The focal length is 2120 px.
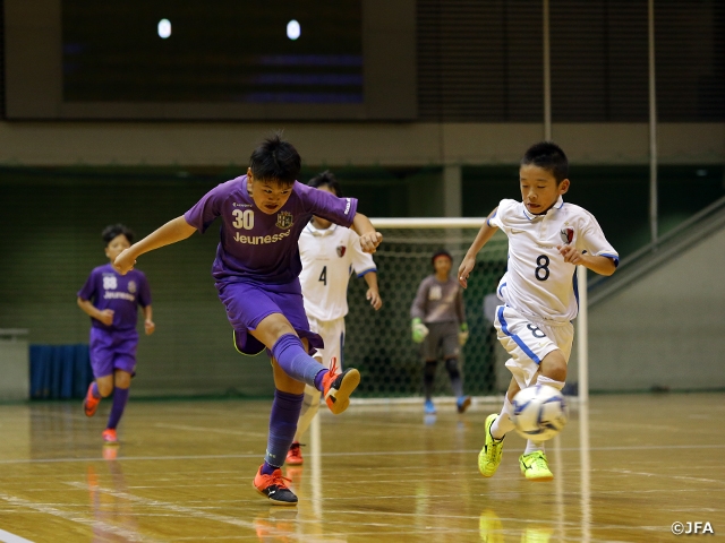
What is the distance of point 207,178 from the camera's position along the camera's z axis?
37.2m

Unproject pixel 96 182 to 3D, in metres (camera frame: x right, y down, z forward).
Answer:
(-4.76, -1.59, 37.97)

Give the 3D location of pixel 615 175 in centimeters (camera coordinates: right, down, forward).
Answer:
(501, -189, 4187)

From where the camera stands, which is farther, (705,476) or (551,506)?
(705,476)

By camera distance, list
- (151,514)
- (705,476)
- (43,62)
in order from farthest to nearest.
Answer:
(43,62) > (705,476) > (151,514)

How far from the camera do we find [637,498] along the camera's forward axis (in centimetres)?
1008

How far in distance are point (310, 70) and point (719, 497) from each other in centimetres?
2450

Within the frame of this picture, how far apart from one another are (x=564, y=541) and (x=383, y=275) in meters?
27.6

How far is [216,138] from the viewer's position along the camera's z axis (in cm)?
3437

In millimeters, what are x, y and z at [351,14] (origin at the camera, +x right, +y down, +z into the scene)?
(-173, -4133, 33969)

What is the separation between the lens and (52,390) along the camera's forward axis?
35469mm

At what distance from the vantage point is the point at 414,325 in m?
26.2

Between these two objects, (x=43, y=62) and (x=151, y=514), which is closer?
(x=151, y=514)

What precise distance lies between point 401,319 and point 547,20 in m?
5.82

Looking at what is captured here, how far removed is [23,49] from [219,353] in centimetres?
830

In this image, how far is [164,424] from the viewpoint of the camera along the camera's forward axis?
2305 cm

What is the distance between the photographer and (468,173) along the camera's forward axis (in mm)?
38812

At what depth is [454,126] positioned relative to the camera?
117 ft

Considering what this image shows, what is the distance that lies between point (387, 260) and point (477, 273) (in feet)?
6.70

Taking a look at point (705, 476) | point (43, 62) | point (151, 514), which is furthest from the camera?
point (43, 62)

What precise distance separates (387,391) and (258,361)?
5.94 meters

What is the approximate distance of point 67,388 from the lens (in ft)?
116

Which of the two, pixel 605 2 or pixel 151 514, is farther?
pixel 605 2
